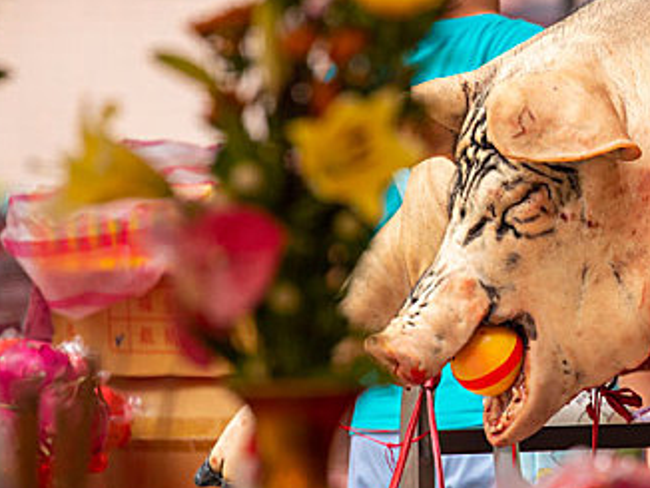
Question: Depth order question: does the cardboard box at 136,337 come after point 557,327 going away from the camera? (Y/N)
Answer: Y

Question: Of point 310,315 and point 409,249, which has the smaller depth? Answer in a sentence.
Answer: It's point 310,315.

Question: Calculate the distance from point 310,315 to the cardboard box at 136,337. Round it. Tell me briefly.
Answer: Around 2.5 m.

